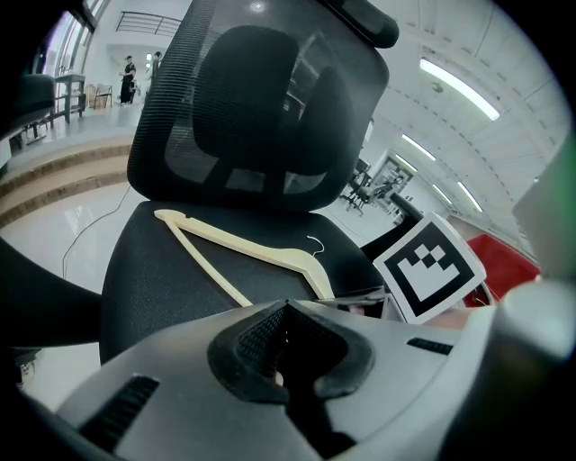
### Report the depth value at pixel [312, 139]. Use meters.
0.255 m

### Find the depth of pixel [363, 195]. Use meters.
2.262 m

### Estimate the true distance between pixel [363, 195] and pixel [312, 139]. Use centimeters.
245.5 cm

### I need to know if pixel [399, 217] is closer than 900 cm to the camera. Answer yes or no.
yes

